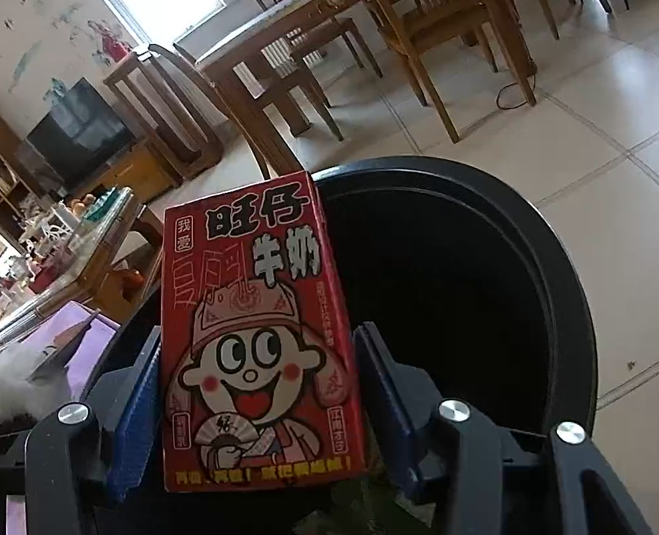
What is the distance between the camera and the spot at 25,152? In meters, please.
3.105 m
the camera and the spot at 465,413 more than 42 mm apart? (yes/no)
yes
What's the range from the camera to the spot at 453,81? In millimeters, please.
1945 mm
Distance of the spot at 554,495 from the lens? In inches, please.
2.5 in
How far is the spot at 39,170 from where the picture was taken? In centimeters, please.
321.5 cm
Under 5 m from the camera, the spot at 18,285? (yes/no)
yes
